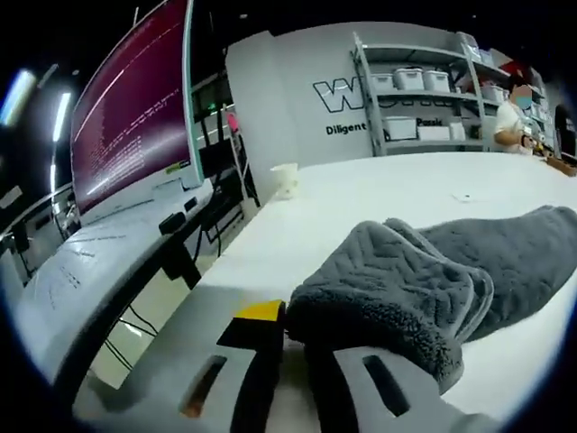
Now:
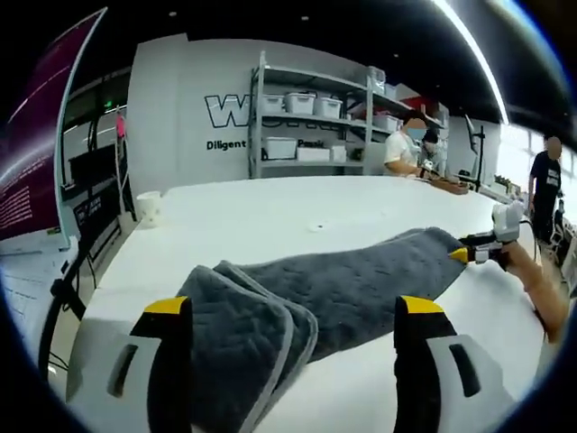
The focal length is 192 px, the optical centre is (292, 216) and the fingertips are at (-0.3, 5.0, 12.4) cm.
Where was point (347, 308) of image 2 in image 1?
[514, 275]
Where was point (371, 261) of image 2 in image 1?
[522, 231]
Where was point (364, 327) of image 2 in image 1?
[527, 297]
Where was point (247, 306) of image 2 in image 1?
[424, 264]
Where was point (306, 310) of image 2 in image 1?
[481, 271]
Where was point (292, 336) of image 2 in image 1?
[473, 293]
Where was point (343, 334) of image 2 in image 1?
[512, 302]
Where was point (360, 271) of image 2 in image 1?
[514, 240]
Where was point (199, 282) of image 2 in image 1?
[370, 234]
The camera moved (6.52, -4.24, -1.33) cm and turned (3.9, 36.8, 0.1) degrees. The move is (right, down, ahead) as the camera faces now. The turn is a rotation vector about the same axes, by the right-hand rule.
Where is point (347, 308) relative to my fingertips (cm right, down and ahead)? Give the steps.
In image 1: (514, 275)
Lens distortion: too large to triangulate
Depth by eye ~ 21.0 cm
Right of the camera ~ 6.8 cm
Down from the camera ~ 11.3 cm
Offset = (right, down, depth) - fingertips = (6.8, 11.3, 21.0) - (-0.3, 5.0, 12.4) = (7.1, 6.3, 8.6) cm
Between the fingers? no
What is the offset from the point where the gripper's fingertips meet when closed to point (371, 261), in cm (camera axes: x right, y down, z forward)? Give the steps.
In image 1: (522, 231)
Lens distortion: too large to triangulate
Depth by eye ~ 30.6 cm
Right of the camera ~ 13.8 cm
Down from the camera ~ 7.8 cm
Offset = (right, down, depth) - fingertips = (13.8, 7.8, 30.6) - (-0.3, 5.0, 12.4) = (14.1, 2.8, 18.2) cm
Between the fingers? no
